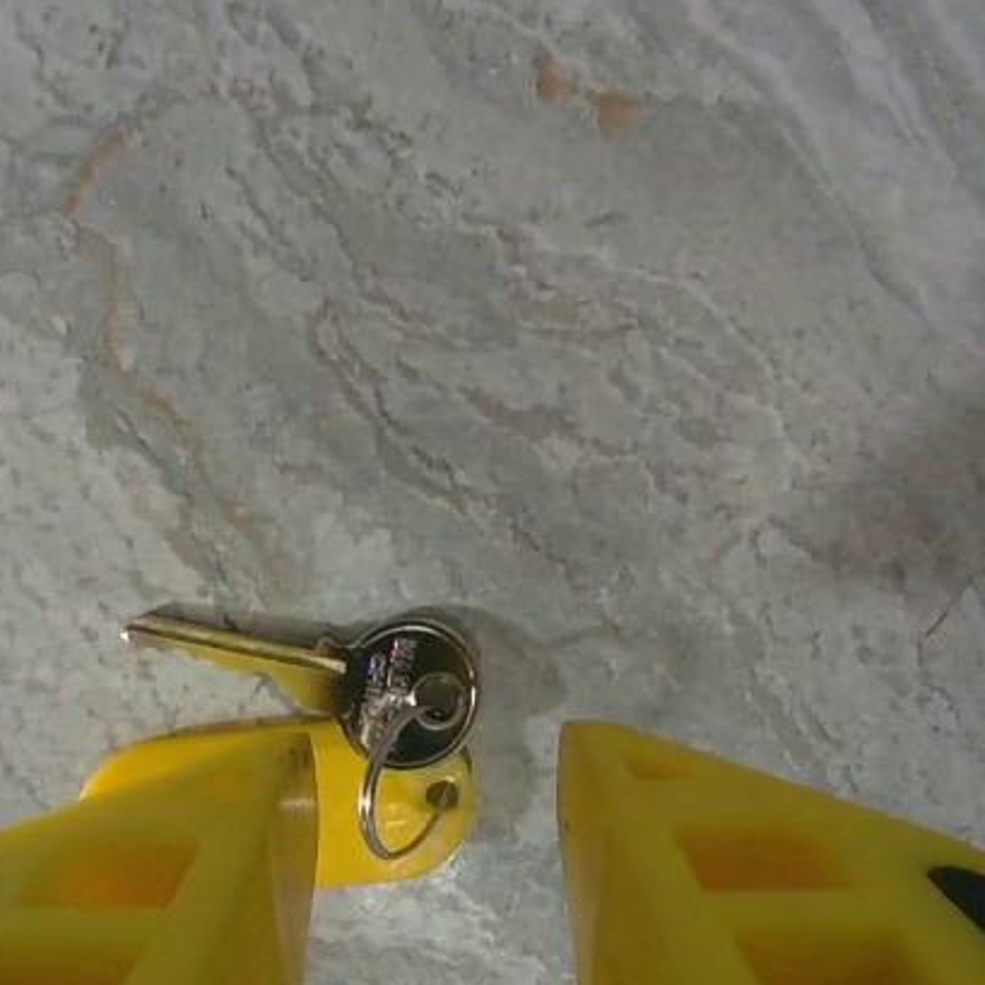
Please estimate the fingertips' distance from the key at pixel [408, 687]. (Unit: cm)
1.8 cm
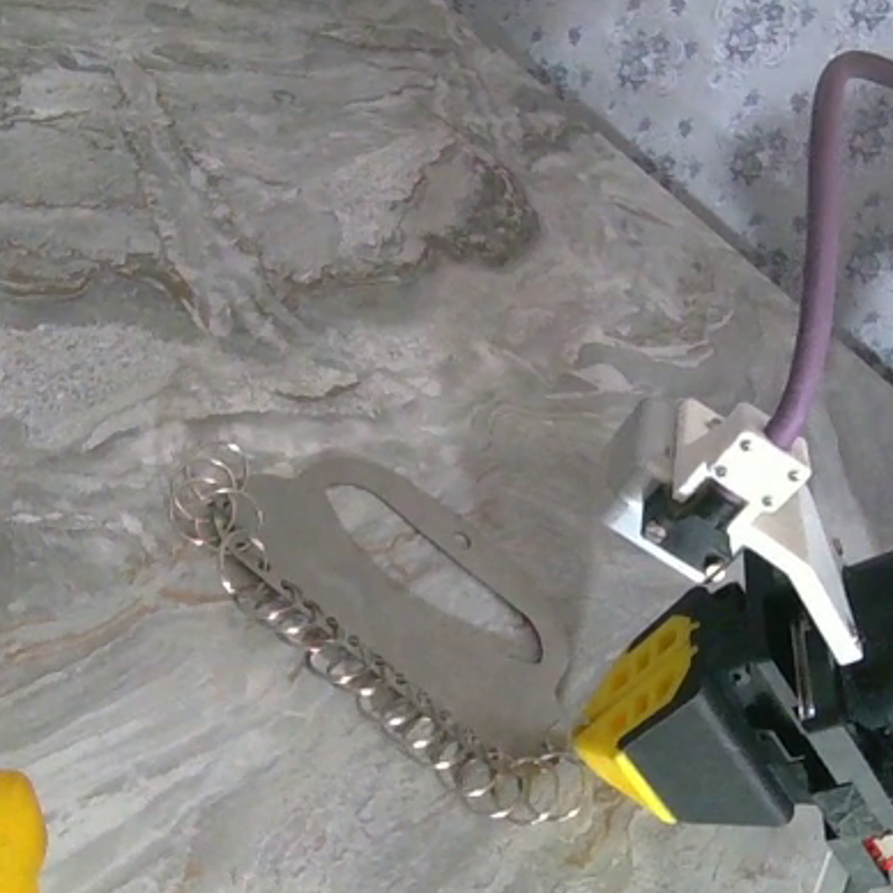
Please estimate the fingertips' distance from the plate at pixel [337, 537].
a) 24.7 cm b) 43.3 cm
a
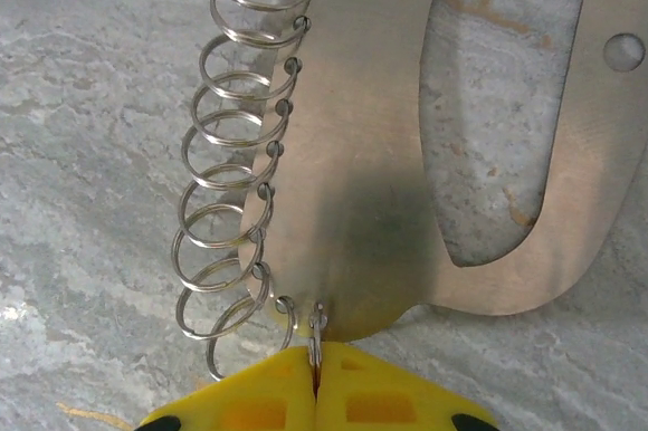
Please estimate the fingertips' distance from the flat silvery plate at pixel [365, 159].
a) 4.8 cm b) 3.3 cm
a
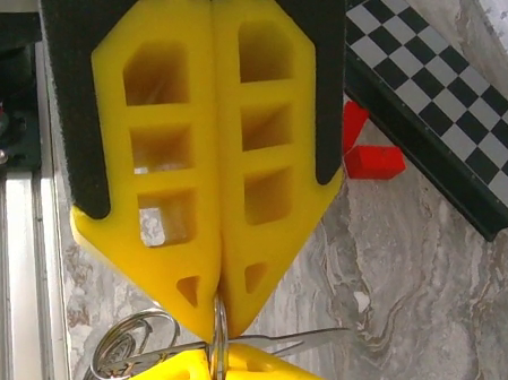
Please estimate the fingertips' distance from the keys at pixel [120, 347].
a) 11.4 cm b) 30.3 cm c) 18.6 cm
b
